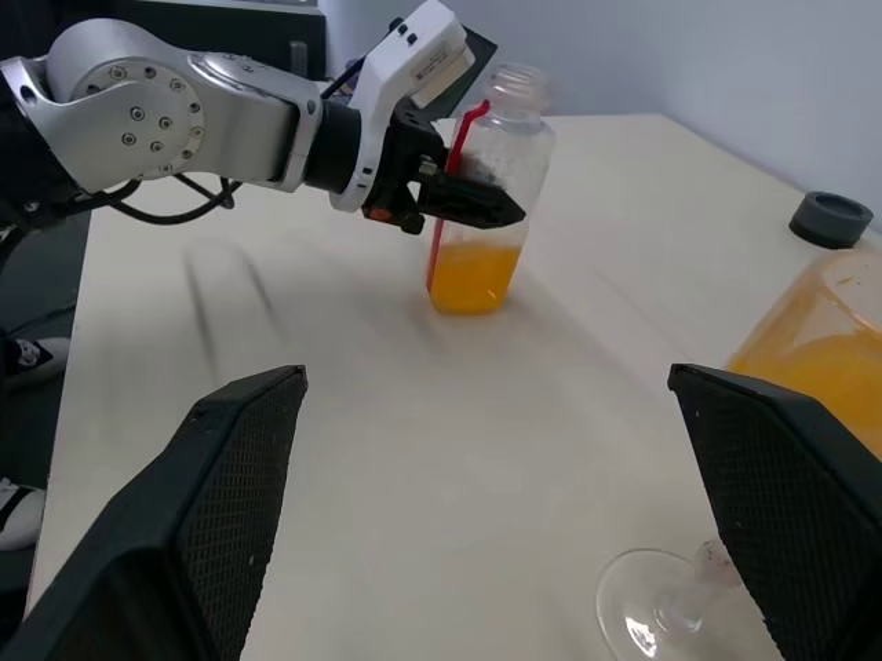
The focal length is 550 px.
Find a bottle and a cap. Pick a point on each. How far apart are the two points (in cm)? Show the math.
Bottle: pixel (510, 143), depth ≈ 31.4 cm
Cap: pixel (831, 221), depth ≈ 54.7 cm
Gap in the image plane ≈ 36.2 cm
Depth gap = 54.7 − 31.4 = 23.3 cm
Straight-line distance = √(gap in the image plane² + depth gap²) = √(36.2² + 23.3²) = 43.1 cm
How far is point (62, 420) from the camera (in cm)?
29.2
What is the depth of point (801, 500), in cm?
6.7
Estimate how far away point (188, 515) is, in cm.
5.9
